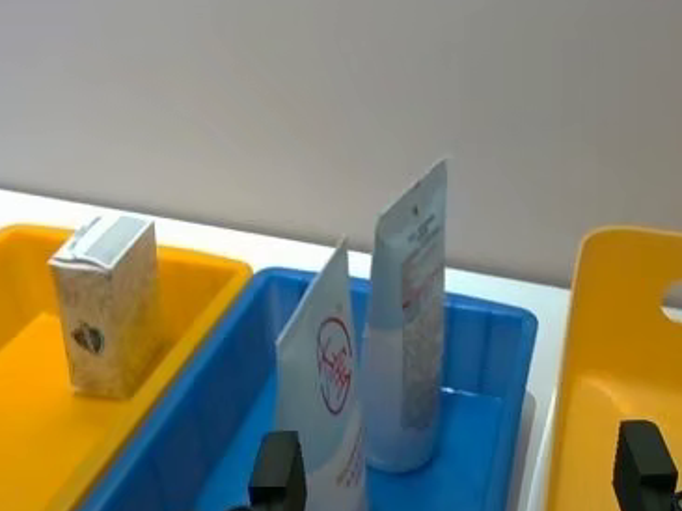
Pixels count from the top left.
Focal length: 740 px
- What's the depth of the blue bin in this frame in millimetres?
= 378
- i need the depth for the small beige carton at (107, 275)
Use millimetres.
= 383
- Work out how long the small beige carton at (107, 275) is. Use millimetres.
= 108
